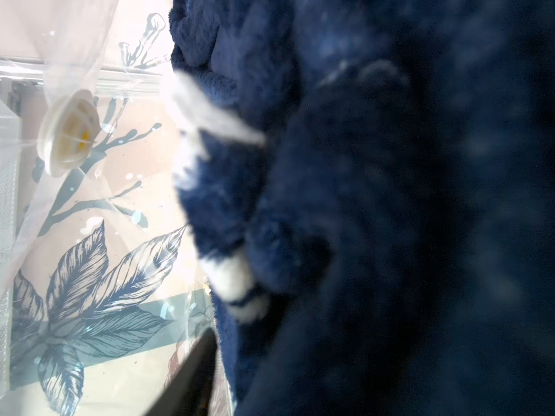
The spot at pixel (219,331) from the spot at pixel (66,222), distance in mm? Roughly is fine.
Best guess: 548mm.
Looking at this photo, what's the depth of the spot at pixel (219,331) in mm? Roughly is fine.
Roughly 69mm.
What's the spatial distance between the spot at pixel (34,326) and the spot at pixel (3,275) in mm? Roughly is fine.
My estimate is 104mm.
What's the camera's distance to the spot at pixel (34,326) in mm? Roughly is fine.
It's about 393mm away.
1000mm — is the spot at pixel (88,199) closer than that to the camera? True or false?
True
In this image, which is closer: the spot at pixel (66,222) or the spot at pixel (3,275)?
The spot at pixel (3,275), I think.
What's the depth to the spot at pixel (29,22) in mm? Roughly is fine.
I'd estimate 391mm.
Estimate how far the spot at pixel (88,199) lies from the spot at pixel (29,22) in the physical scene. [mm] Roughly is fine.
Just about 309mm.
